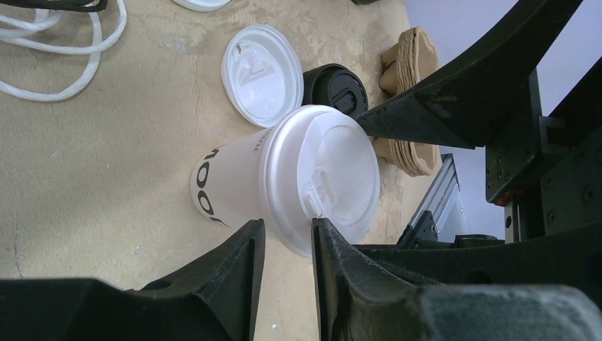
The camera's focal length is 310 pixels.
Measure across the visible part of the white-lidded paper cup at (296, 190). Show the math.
True size ~ 11.0 cm
Opposite edges: (226, 224), (374, 153)
Size in the image = sqrt((374 - 226)**2 + (224 - 153)**2) = 164 px
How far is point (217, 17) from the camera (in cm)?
26.0
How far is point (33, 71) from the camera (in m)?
0.17
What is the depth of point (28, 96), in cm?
16.4
